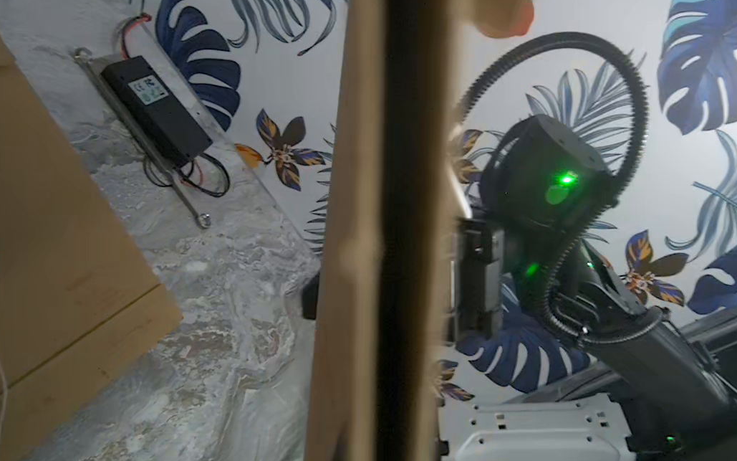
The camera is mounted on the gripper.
- Measure how far point 261,381 and point 710,406 are from each other. In centimeters, please. Return JSON.
- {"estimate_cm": 44.8}
- closer one? point 186,419 / point 677,153
Return JSON.
- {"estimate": "point 186,419"}
- Would point 93,170 be more than 22 cm from the camera in this shot? Return JSON.
- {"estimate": true}
- Find the depth of point 349,414. In centimeters, please. Return JSON.
- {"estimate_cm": 8.9}
